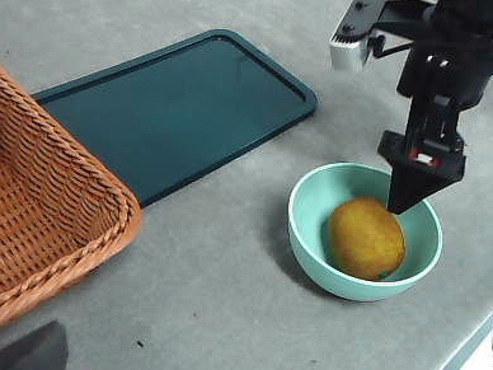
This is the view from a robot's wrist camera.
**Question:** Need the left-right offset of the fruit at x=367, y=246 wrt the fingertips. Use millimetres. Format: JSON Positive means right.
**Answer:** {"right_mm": 64}

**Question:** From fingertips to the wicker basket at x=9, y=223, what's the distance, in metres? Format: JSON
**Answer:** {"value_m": 0.374}

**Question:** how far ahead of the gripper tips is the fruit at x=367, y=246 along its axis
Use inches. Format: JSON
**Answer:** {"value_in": 11.6}

